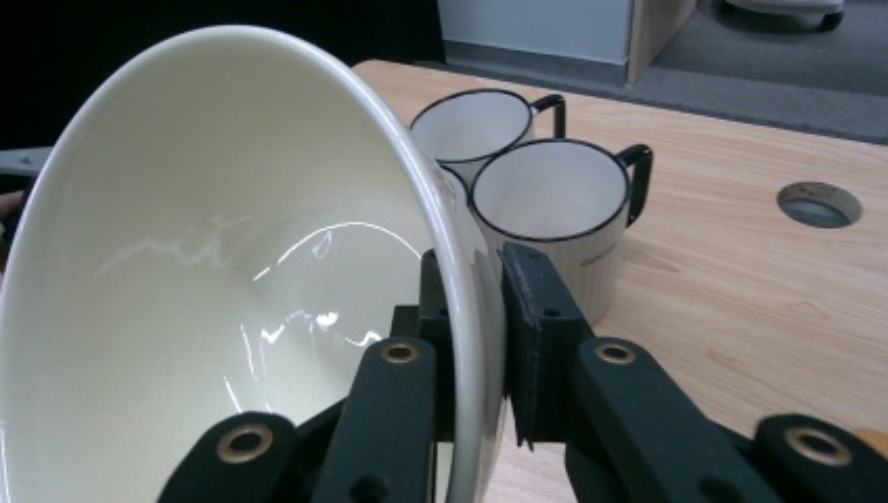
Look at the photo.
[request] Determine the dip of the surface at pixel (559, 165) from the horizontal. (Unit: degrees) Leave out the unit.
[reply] 63
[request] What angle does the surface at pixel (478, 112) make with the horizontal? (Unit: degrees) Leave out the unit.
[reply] 63
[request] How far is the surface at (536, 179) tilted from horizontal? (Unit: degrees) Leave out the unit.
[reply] 64
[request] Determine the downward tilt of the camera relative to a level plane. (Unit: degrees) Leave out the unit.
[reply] 47
